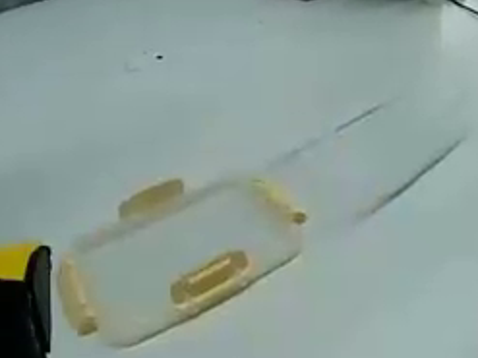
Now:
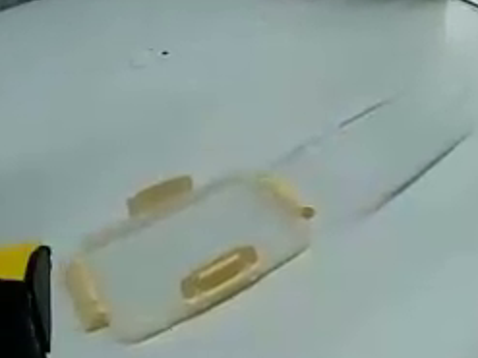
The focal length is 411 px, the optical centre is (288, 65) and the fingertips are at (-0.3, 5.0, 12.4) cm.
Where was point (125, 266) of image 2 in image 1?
[119, 269]
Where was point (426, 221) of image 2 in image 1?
[418, 228]
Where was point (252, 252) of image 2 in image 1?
[243, 257]
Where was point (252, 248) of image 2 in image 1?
[243, 253]
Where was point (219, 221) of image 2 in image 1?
[213, 224]
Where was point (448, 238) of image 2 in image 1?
[439, 246]
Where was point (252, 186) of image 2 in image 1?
[247, 190]
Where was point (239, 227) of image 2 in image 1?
[231, 231]
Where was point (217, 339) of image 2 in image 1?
[212, 342]
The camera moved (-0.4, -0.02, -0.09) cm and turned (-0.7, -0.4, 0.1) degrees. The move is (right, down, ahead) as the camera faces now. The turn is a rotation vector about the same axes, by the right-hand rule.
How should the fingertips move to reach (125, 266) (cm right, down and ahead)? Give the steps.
Match in image 1: (119, 269)
Lens distortion: too large to triangulate
Depth ~ 26.9 cm
Right of the camera ~ -12.4 cm
Down from the camera ~ 15.4 cm
Offset = (right, down, depth) - fingertips = (-12.4, 15.4, 26.9) - (-0.3, 5.0, 12.4) = (-12.1, 10.4, 14.5) cm
Is that point where the fingertips would close? no
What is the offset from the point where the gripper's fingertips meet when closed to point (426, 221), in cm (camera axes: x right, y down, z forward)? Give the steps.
Match in image 1: (418, 228)
Lens distortion: too large to triangulate
Depth ~ 31.1 cm
Right of the camera ~ 11.6 cm
Down from the camera ~ 13.1 cm
Offset = (right, down, depth) - fingertips = (11.6, 13.1, 31.1) - (-0.3, 5.0, 12.4) = (11.9, 8.1, 18.7) cm
Is that point where the fingertips would close? no
